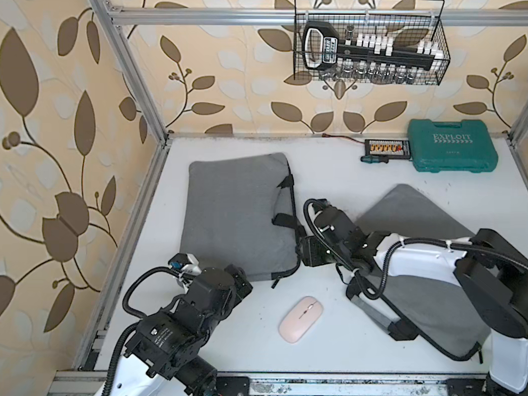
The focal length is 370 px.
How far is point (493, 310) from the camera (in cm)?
49.4
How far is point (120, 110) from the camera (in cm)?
104.0
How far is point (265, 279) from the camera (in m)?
0.906
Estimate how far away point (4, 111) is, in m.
0.662
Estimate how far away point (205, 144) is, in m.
1.233
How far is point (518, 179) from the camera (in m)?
1.129
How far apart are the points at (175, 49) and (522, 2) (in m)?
0.915
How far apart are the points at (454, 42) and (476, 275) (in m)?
0.732
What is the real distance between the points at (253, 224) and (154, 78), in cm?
53.6
